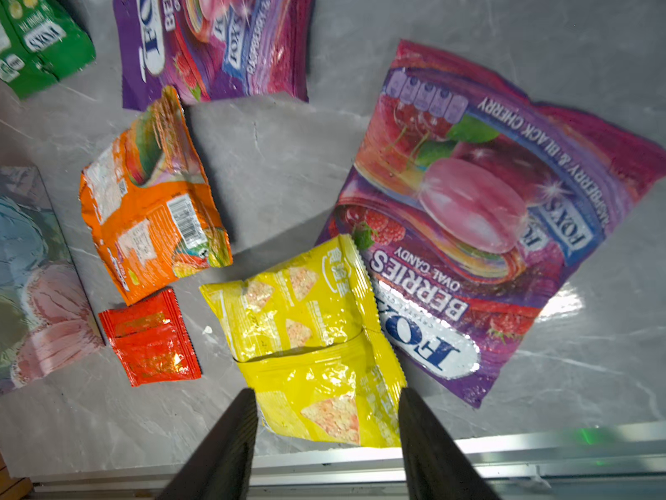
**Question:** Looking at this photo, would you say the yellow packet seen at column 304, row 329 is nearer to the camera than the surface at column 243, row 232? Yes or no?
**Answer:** Yes.

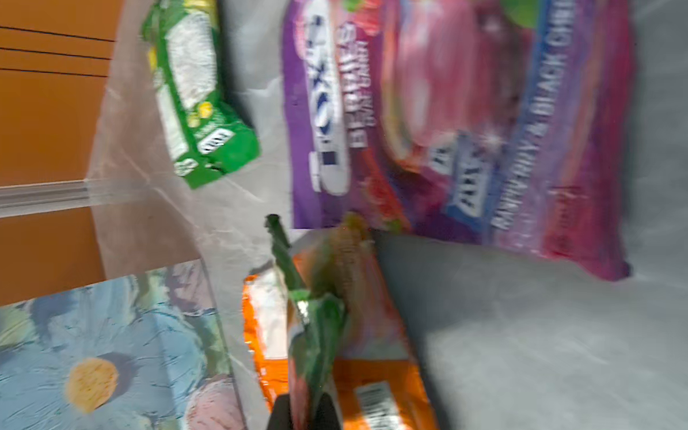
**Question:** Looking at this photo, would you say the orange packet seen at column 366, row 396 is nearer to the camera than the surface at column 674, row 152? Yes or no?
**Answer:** No.

